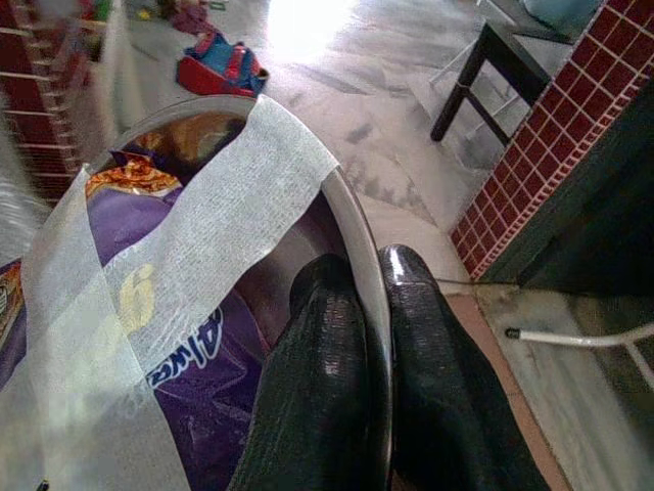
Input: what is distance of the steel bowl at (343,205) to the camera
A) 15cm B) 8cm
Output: B
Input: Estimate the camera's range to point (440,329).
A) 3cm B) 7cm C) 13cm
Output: B
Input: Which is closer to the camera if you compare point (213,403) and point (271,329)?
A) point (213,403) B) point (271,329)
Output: A
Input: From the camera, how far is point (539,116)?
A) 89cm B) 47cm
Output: A
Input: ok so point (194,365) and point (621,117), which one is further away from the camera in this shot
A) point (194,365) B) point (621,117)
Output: B
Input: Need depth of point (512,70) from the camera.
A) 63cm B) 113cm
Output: B
